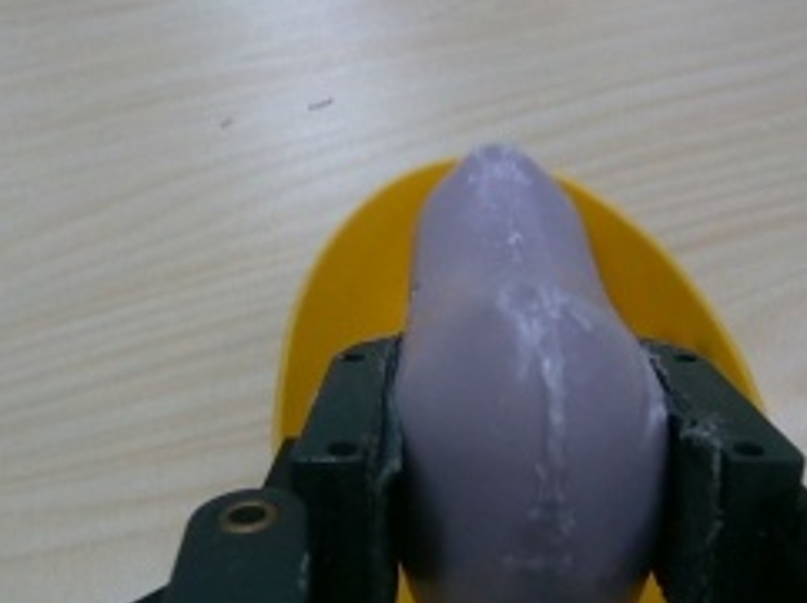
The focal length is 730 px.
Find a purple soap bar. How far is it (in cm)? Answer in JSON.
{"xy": [527, 383], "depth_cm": 7.4}
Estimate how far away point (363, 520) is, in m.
0.074
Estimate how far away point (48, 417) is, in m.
0.184
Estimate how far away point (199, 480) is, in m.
0.172
